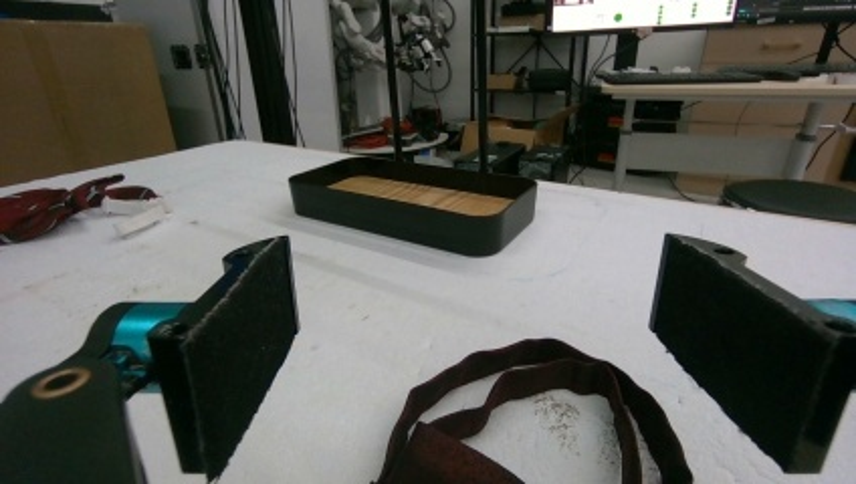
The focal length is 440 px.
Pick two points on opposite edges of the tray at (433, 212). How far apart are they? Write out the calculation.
True size: about 19.7 cm
Edge pixels: (292, 190), (530, 221)
Size in pixels = sqrt((530 - 292)^2 + (221 - 190)^2) = 240 px
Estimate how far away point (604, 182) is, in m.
2.53
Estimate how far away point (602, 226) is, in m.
0.34
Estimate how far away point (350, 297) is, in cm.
25.7
